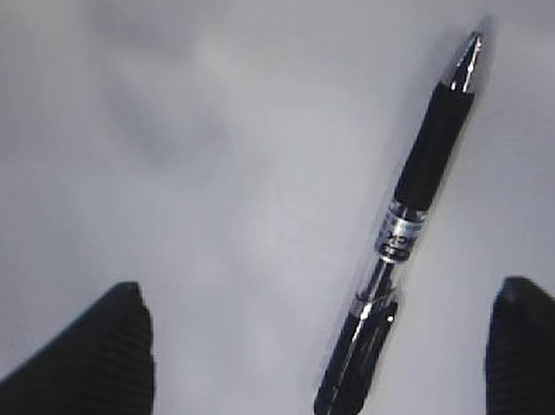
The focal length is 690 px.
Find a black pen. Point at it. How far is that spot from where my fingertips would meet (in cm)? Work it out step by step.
Where the fingertips would meet: at (314, 299), depth ≈ 12.1 cm
Black pen: at (372, 308), depth ≈ 21.8 cm
Forward = object depth - fingertip depth = 21.8 - 12.1 = 9.7 cm
Right of the fingertips ≈ 1.7 cm
Down from the fingertips ≈ 2.3 cm
Distance = sqrt(forward^2 + right^2 + down^2) = sqrt(9.7^2 + 1.7^2 + 2.3^2) = 10.1 cm
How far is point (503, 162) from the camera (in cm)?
20.3
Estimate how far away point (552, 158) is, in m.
0.20
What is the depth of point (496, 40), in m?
0.19
